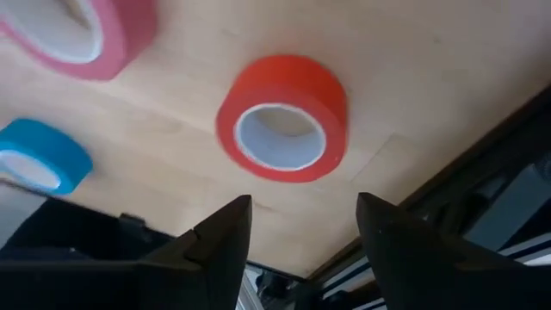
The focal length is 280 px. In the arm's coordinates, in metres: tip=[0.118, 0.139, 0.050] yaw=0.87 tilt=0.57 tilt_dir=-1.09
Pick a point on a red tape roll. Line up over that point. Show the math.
Red tape roll: at (286, 82)
Where the gripper would land: (315, 151)
Gap right in the picture ≈ -0.016 m
Gap up in the picture ≈ 0.030 m
Picture right, in the arm's axes = (cos(yaw), sin(yaw)) = (cos(0.87), sin(0.87)) = (0.645, 0.764)
Picture up, in the arm's axes = (-sin(yaw), cos(yaw)) = (-0.764, 0.645)
Move = gap right × picture right + gap up × picture up = -0.016 × (0.645, 0.764) + 0.030 × (-0.764, 0.645) = (-0.033, 0.007) m
Goal = tip + move = (0.118, 0.139) + (-0.033, 0.007) = (0.085, 0.146) m
Length of the move = √((-0.033)² + 0.007²) = 0.034 m
Lined up to begin with (within 0.02 m)? 0.034 ≥ 0.02, so no
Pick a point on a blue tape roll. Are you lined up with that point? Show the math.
Blue tape roll: at (39, 150)
Where the gripper would land: (315, 151)
Gap right in the picture ≈ -0.188 m
Gap up in the picture ≈ -0.050 m
Picture right, in the arm's axes = (cos(yaw), sin(yaw)) = (cos(0.87), sin(0.87)) = (0.645, 0.764)
Picture up, in the arm's axes = (-sin(yaw), cos(yaw)) = (-0.764, 0.645)
Move = gap right × picture right + gap up × picture up = -0.188 × (0.645, 0.764) + (-0.050) × (-0.764, 0.645) = (-0.083, -0.176) m
Goal = tip + move = (0.118, 0.139) + (-0.083, -0.176) = (0.035, -0.037) m
Length of the move = √((-0.083)² + (-0.176)²) = 0.195 m
Lined up (within 0.02 m)? 0.195 ≥ 0.02, so no
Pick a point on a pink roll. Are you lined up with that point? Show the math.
Pink roll: at (84, 35)
Where the gripper would land: (315, 151)
Gap right in the picture ≈ -0.108 m
Gap up in the picture ≈ 0.036 m
Picture right, in the arm's axes = (cos(yaw), sin(yaw)) = (cos(0.87), sin(0.87)) = (0.645, 0.764)
Picture up, in the arm's axes = (-sin(yaw), cos(yaw)) = (-0.764, 0.645)
Move = gap right × picture right + gap up × picture up = -0.108 × (0.645, 0.764) + 0.036 × (-0.764, 0.645) = (-0.097, -0.059) m
Goal = tip + move = (0.118, 0.139) + (-0.097, -0.059) = (0.021, 0.080) m
Length of the move = √((-0.097)² + (-0.059)²) = 0.114 m
Lined up (within 0.02 m)? 0.114 ≥ 0.02, so no
